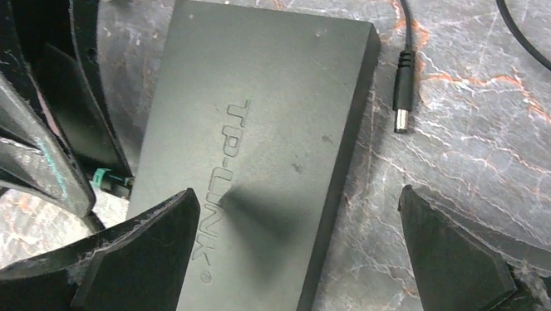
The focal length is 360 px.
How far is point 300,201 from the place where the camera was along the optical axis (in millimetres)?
150

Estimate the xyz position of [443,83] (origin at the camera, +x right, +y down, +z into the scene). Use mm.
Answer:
(71, -30, 146)

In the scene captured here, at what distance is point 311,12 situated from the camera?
17.9 centimetres

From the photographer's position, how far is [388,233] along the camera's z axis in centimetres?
15.4

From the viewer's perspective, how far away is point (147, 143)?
7.38 inches

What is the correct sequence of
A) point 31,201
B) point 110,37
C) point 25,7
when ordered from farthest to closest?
1. point 31,201
2. point 110,37
3. point 25,7

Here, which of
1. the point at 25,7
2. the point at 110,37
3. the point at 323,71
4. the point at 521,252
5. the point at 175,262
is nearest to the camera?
the point at 521,252

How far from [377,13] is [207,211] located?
0.395 ft

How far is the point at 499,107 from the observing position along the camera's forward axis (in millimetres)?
135

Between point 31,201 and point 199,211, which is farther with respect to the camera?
point 31,201

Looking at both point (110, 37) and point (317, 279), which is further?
point (110, 37)

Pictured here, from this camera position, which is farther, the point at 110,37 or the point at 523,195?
the point at 110,37

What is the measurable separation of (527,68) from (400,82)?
0.05 m

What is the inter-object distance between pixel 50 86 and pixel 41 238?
0.14 metres

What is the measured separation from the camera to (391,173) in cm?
15.4

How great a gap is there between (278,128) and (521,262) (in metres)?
0.10

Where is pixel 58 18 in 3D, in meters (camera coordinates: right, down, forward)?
(-0.114, -0.072, 0.197)

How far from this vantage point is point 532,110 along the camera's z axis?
129 millimetres

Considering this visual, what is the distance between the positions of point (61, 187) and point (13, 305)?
14.1 cm

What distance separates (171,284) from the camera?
0.12 metres

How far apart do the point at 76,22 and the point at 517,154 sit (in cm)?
22.2

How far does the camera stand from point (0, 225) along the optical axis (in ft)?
1.02

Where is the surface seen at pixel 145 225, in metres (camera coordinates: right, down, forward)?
(-0.037, 0.020, 0.105)
